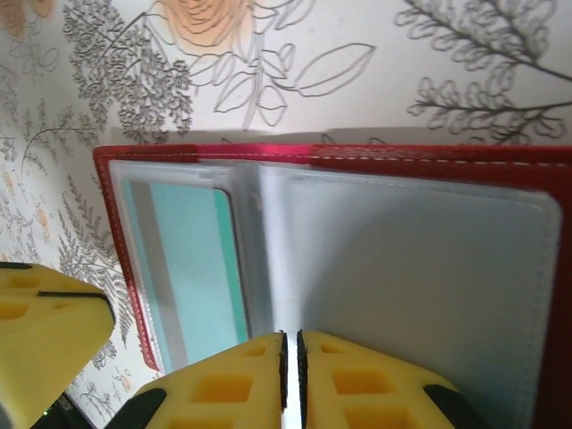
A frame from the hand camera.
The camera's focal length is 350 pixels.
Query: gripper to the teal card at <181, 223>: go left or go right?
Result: The answer is left.
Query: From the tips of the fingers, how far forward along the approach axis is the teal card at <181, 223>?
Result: Looks like 26 mm.
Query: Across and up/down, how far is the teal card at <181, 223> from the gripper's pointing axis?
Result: Move 33 mm to the left and 24 mm up.
